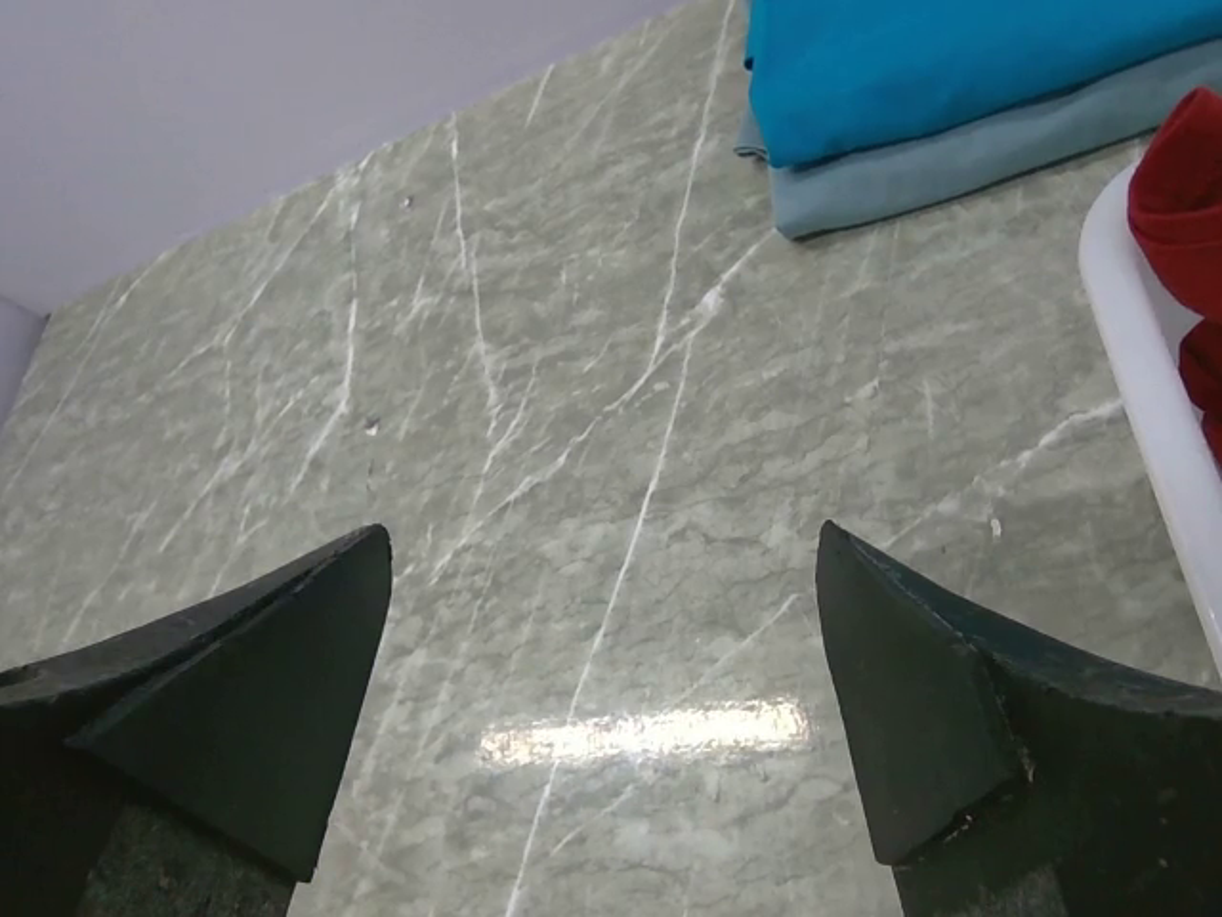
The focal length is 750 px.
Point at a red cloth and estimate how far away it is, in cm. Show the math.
Position in the image: (1177, 180)
Edge pixels: (1175, 109), (1175, 297)
Span in the image = 297 - 109 = 188 px
Real span ≈ 5.0 cm
Distance from the camera = focal length × real span / span in the image = 750 × 5.0 / 188 = 19.9 cm
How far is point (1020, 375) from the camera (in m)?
0.32
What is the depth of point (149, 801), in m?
0.08
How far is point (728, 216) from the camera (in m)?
0.42
